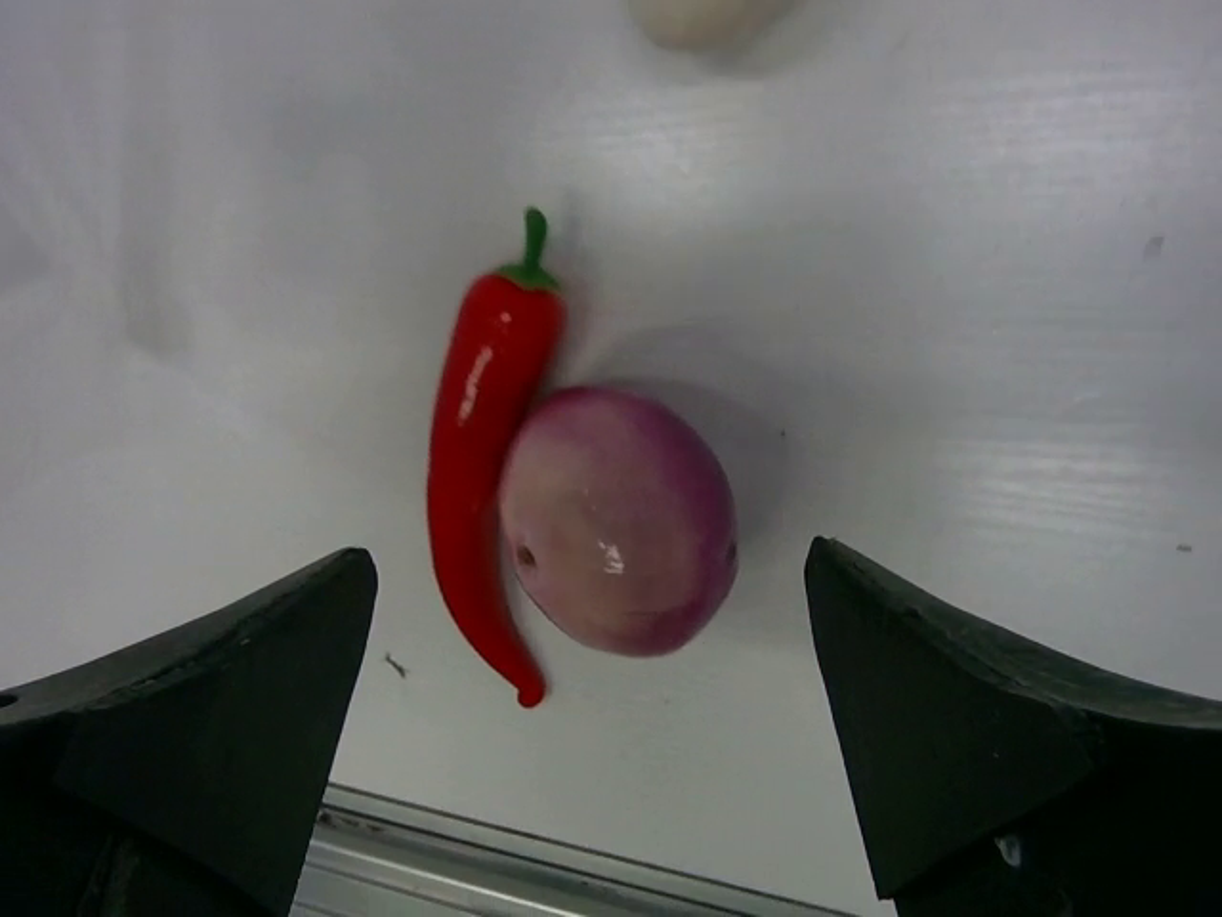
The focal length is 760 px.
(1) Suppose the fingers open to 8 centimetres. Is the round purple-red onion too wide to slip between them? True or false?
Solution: False
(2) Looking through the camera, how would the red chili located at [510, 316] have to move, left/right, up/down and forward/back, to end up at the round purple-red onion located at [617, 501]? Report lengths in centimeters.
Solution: Right: 3.1 centimetres, then down: 5.2 centimetres, then back: 3.4 centimetres
